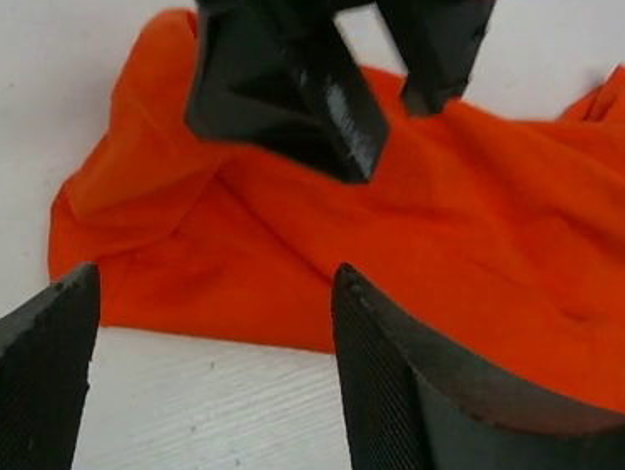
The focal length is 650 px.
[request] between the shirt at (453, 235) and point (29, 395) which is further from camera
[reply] shirt at (453, 235)
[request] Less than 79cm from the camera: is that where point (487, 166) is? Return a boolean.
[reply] true
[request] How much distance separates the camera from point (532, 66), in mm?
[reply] 476
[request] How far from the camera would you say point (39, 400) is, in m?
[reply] 0.101
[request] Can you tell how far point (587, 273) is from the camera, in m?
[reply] 0.453
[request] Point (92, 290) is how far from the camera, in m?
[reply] 0.135
